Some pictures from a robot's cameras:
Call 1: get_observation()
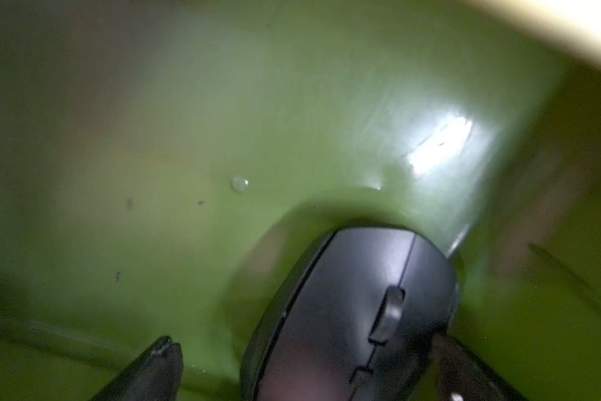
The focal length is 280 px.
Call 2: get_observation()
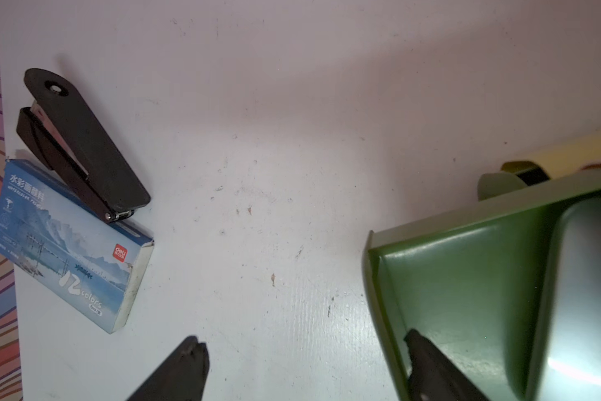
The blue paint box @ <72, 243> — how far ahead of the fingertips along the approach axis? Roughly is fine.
170 mm ahead.
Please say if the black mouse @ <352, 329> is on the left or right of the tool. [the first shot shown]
Right!
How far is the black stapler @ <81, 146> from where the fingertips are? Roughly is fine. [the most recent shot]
It measures 273 mm.
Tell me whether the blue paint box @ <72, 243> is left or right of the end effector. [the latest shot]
Left, judging by the image.
